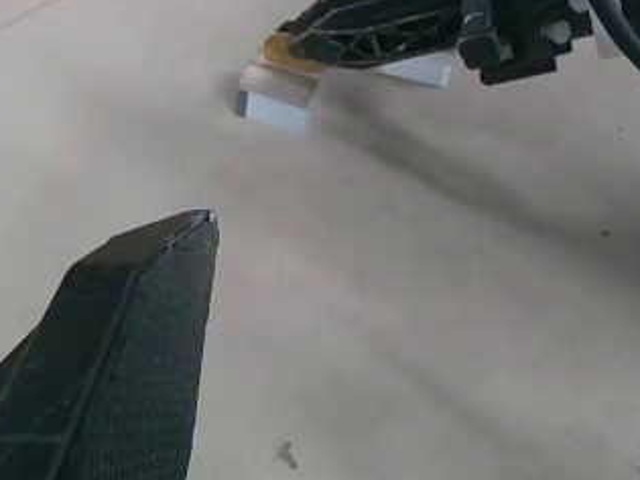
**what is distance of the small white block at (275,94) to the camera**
Approximately 315 mm

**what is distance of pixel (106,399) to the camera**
Approximately 66 mm

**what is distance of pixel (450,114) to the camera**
Approximately 336 mm

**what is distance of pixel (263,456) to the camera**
Approximately 233 mm

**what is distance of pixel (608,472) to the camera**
Approximately 245 mm

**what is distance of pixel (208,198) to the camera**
Approximately 291 mm

